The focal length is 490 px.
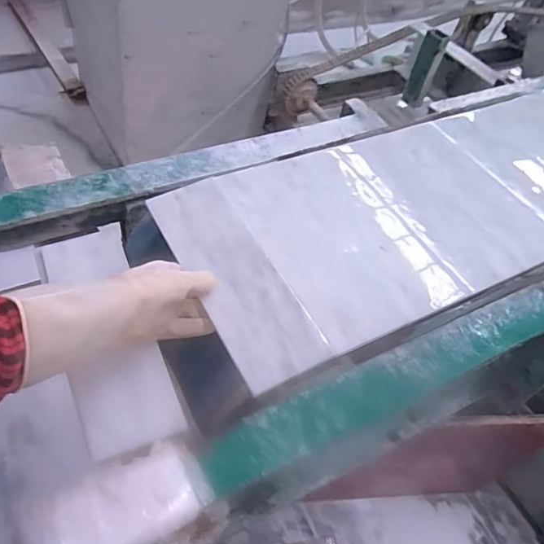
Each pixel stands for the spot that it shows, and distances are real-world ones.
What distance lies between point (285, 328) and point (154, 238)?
0.801 feet

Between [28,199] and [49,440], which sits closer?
[28,199]

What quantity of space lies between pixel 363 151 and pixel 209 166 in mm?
236

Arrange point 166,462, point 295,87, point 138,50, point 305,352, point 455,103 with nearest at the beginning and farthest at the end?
point 166,462 < point 305,352 < point 455,103 < point 138,50 < point 295,87

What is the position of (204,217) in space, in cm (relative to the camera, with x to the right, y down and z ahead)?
(-8.9, -7.0, 63.5)

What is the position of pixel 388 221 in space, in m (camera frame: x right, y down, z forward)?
(0.156, -0.067, 0.683)

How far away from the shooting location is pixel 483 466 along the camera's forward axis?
103.6cm

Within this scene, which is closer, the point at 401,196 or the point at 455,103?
the point at 401,196

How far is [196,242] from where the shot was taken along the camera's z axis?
0.610m

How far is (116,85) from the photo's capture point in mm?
1483

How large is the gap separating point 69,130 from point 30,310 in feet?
5.350

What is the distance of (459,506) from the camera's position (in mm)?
1203

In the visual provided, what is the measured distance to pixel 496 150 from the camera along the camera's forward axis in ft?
2.711

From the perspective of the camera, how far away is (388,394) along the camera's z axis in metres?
0.543

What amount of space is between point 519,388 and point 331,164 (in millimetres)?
443

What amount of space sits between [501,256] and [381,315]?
215mm

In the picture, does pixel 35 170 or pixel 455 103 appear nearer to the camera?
pixel 35 170

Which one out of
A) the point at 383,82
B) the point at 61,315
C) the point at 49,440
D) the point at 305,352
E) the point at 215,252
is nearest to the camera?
the point at 61,315

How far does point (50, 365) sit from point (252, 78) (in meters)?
1.413

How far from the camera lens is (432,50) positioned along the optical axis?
1.387 metres

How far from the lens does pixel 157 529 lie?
0.418m

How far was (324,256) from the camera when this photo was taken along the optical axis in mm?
624

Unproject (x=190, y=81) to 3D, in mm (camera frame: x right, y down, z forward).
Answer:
(-260, -595, 1528)
